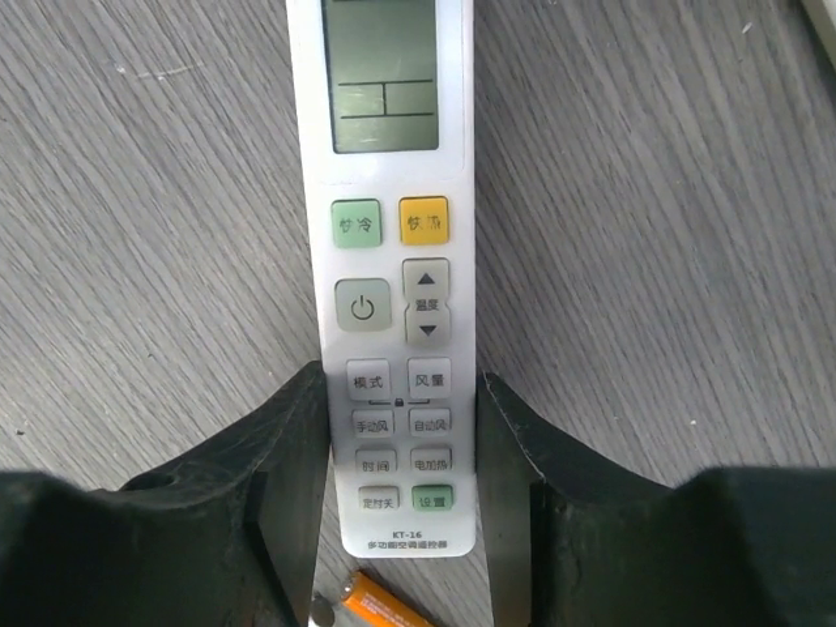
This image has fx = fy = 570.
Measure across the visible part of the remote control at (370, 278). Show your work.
Real size: about 3.4 cm
Edges: (314, 279), (474, 277)
Size in pixels = sqrt((474 - 314)^2 + (279 - 277)^2) = 160 px
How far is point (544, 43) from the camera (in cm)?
12.3
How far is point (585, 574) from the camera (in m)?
0.056
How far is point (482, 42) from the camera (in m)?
0.123
